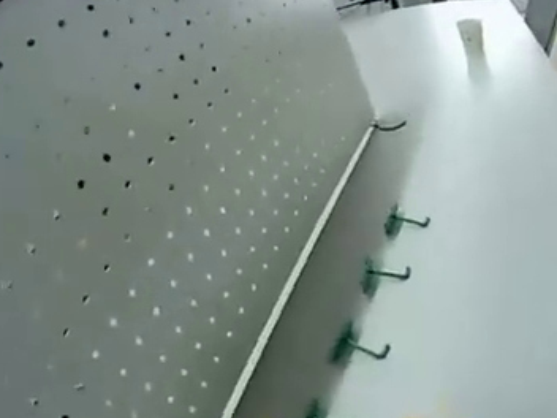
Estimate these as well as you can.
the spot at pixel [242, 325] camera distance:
0.297 meters
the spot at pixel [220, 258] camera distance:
0.282 meters
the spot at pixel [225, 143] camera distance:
0.289 meters
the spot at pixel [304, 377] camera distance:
0.268 meters
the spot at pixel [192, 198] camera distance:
0.261 meters
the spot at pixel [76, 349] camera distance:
0.174 meters
